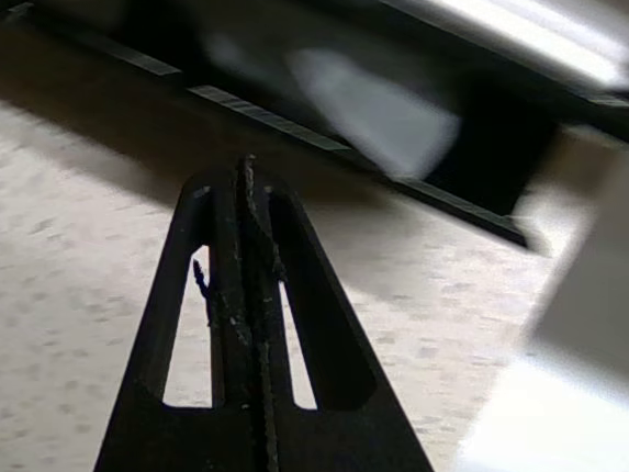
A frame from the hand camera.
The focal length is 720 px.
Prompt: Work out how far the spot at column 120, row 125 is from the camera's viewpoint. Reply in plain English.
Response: It's 0.198 meters away.

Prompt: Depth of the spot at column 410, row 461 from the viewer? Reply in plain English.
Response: Close to 0.082 meters.

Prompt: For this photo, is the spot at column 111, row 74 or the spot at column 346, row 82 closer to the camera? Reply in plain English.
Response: It's the spot at column 346, row 82.

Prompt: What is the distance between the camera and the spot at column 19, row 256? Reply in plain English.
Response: Estimated at 0.199 meters.

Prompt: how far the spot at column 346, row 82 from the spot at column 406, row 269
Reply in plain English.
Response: I get 0.085 meters.

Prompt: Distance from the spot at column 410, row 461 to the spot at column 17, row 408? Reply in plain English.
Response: roughly 0.165 meters

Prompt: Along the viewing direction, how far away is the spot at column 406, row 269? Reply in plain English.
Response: Depth: 0.227 meters.

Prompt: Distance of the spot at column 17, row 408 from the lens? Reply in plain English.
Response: Its depth is about 0.209 meters.

